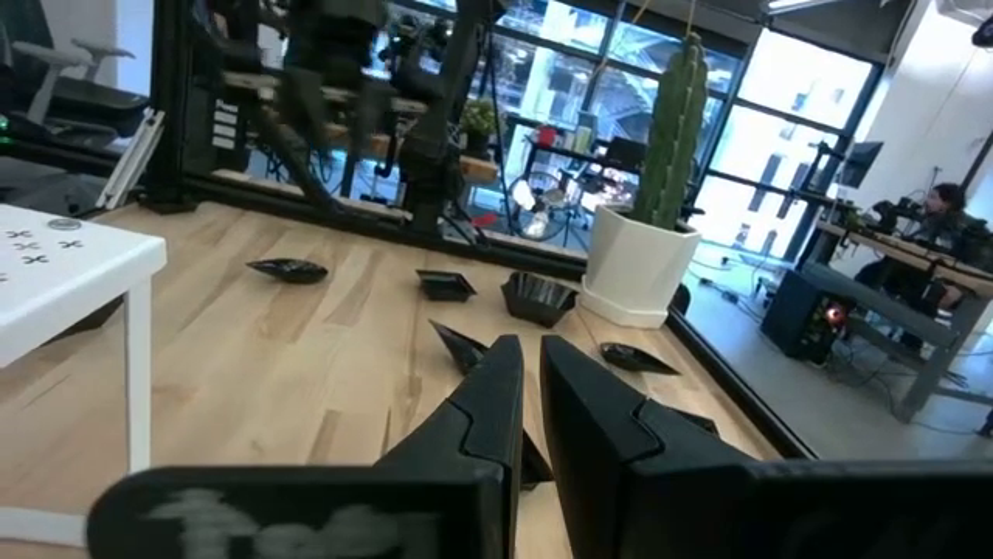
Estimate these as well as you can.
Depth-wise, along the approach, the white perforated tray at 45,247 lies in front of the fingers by 6.5 centimeters.
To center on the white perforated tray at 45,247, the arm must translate left.
